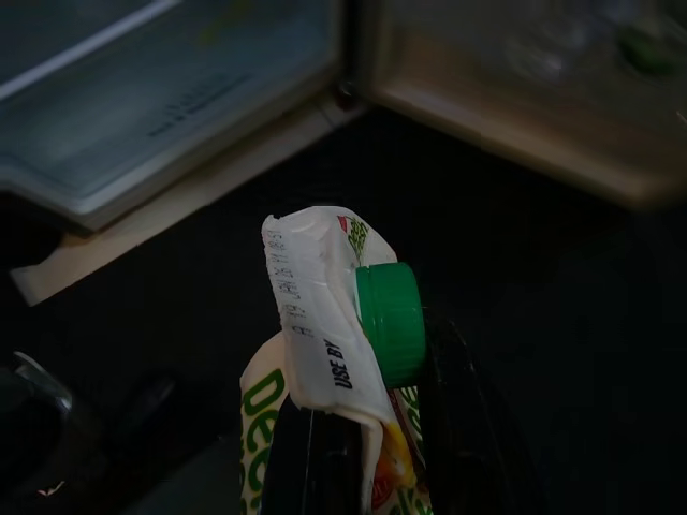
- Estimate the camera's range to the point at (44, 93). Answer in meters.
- Its depth is about 0.442 meters.
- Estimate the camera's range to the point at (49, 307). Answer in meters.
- Its depth is about 0.660 meters.
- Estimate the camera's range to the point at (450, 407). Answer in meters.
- Its depth is about 0.069 meters.
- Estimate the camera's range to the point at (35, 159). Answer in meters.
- Its depth is about 0.524 meters.
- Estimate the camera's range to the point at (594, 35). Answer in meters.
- Its depth is about 0.338 meters.
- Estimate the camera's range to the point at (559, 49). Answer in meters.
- Its depth is about 0.360 meters.
